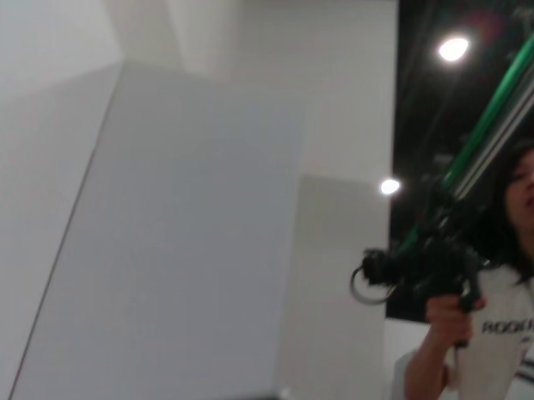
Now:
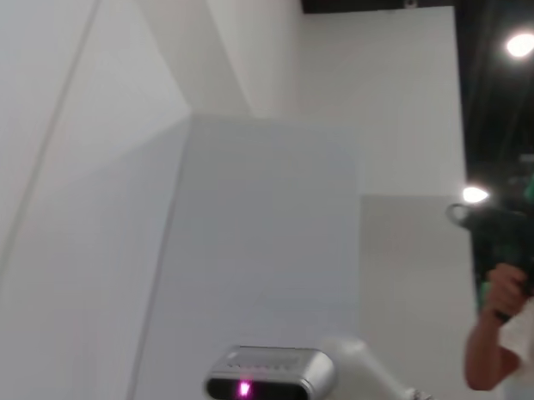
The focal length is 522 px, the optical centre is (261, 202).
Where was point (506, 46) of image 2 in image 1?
[438, 50]
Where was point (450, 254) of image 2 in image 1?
[369, 243]
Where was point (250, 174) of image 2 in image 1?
[185, 136]
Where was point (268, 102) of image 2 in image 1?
[206, 67]
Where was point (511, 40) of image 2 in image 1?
[444, 44]
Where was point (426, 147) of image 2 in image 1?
[357, 135]
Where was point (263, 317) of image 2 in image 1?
[186, 293]
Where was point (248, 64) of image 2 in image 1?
[189, 22]
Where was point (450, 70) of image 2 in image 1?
[388, 62]
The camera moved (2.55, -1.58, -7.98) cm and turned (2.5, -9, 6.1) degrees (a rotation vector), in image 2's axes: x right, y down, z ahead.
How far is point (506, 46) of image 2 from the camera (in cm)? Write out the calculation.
In image 1: (438, 50)
Lens distortion: small
Without the rotation = (438, 50) rotated by (-2.5, 9, -6.1) degrees = (515, 42)
Disparity in x = 515 - 506 = 9 px, too small to triangulate
Estimated depth ≈ 359.5 cm
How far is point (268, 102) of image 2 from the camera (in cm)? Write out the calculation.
In image 1: (206, 67)
Lens distortion: small
Without the rotation = (206, 67) rotated by (-2.5, 9, -6.1) degrees = (276, 94)
Disparity in x = 276 - 268 = 8 px, too small to triangulate
Estimated depth ≈ 204.8 cm
